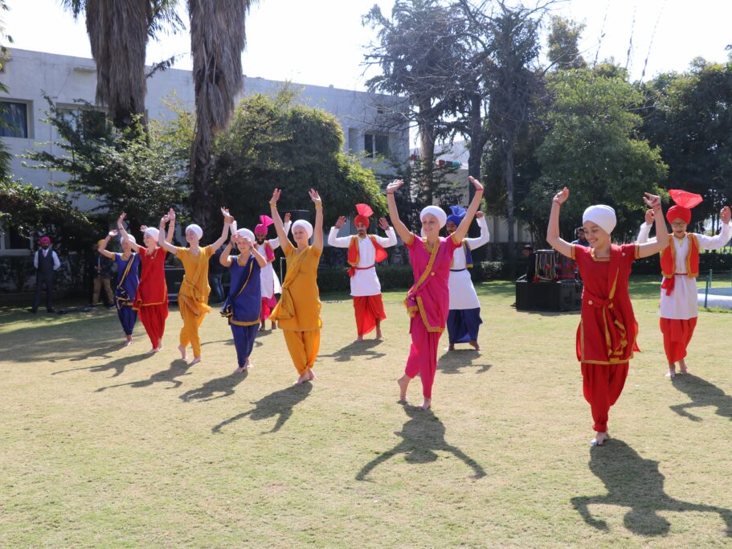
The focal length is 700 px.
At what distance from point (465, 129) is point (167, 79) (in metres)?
12.2

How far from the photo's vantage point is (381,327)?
12.7 meters

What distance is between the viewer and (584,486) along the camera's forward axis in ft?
14.0

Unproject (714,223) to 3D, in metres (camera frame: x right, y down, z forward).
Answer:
(17.38, -2.56, 34.64)

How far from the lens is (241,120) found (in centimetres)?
2034

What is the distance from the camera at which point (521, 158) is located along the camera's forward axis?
3092 centimetres

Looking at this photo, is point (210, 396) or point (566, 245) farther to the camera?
point (210, 396)

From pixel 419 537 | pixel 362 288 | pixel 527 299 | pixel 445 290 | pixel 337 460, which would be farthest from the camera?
pixel 527 299

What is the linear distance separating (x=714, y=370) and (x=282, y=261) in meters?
12.3

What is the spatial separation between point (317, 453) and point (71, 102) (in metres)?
20.9

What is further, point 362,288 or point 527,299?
point 527,299

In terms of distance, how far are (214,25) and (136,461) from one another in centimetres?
1595

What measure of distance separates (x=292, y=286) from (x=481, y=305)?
10.2 metres

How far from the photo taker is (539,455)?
193 inches

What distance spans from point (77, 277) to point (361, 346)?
14.7 meters

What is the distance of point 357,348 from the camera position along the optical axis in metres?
10.2

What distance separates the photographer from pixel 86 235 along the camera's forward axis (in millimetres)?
19777

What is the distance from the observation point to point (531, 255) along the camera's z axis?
17.0 meters

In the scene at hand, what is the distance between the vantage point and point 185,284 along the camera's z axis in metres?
8.81

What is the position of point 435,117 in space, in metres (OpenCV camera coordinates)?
(2.91, -6.52, 29.15)

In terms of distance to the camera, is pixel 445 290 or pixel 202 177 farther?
pixel 202 177

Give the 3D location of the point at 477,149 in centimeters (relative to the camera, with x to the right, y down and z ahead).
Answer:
(456, -508, 2853)

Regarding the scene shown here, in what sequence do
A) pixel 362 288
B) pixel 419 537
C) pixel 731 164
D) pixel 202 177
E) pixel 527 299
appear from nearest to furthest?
1. pixel 419 537
2. pixel 362 288
3. pixel 527 299
4. pixel 202 177
5. pixel 731 164
